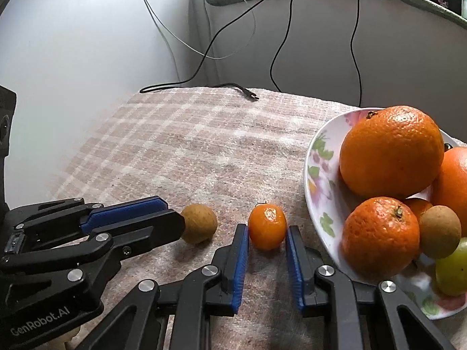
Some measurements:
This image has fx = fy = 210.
> Against the flowered white plate at (x=312, y=168), is the tangerine nearer to or farther from the camera? Reply closer or farther.
closer
> When the tangerine is moved to the flowered white plate at (x=312, y=168), is the motion up or down in the image?
up
> To get to the flowered white plate at (x=312, y=168), must the brown fruit at (x=201, y=225) move right or left in the picture?
right
> Given that the tangerine won't move, must the brown fruit at (x=201, y=225) go left or right to reach it?
right
